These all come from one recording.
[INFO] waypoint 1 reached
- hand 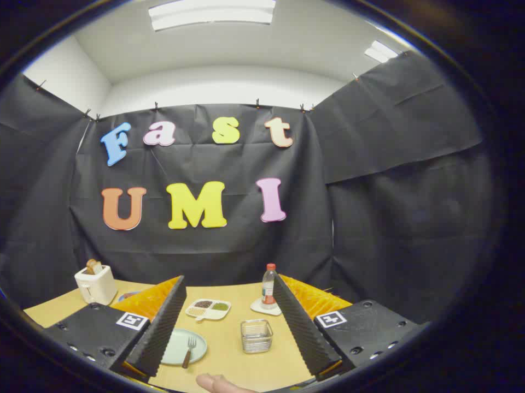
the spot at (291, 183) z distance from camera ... 115.9 centimeters
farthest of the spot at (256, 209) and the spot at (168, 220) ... The spot at (256, 209)
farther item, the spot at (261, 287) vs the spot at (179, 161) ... The spot at (179, 161)
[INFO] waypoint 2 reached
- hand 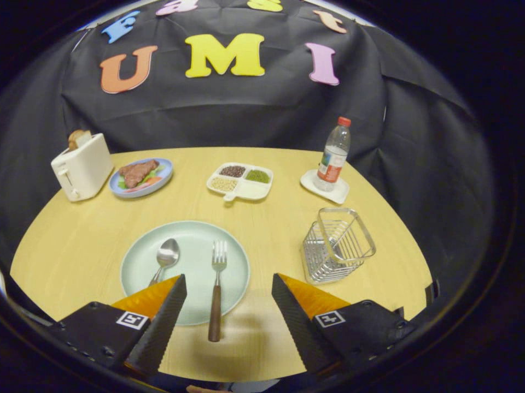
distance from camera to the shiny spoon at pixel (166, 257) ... 23.7 centimeters
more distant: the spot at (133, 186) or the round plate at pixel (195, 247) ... The spot at (133, 186)
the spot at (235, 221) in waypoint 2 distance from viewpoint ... 34.7 centimeters
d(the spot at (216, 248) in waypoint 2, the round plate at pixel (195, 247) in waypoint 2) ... 3.5 centimeters
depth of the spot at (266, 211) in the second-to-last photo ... 109.3 centimeters
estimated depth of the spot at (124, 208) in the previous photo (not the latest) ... 81.2 centimeters
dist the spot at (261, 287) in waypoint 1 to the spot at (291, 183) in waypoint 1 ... 75.0 centimeters
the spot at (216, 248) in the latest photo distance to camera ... 27.5 centimeters
